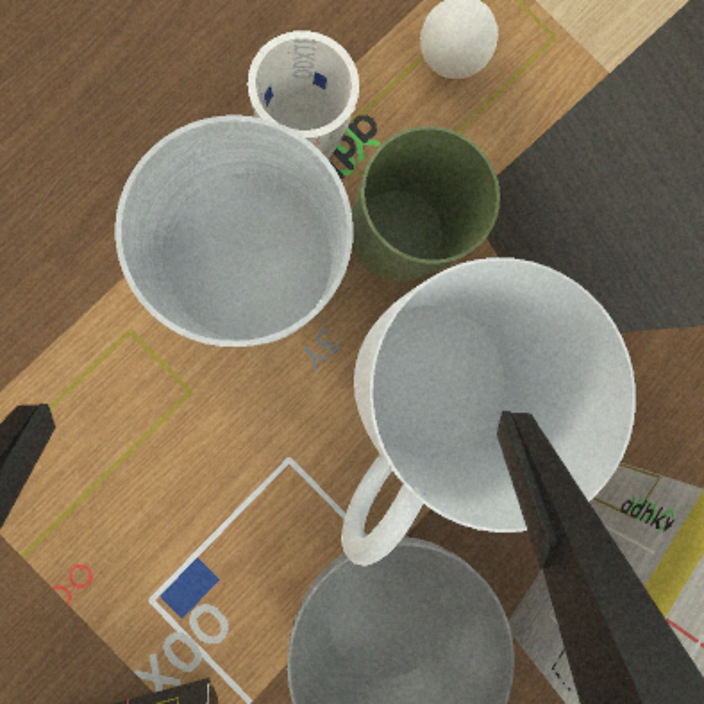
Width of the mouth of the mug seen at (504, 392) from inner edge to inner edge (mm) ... 95
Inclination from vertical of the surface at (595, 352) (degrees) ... 1
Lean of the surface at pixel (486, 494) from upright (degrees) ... 2
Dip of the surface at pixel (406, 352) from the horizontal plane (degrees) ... 0
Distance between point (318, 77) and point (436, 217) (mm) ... 101
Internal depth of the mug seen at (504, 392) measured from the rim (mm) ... 119
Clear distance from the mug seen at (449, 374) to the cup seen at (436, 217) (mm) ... 6
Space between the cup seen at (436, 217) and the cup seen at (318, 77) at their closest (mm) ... 23
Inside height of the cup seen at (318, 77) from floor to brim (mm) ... 65
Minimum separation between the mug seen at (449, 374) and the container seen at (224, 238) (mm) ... 23
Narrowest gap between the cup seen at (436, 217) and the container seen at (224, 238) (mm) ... 4
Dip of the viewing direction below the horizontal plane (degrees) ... 85
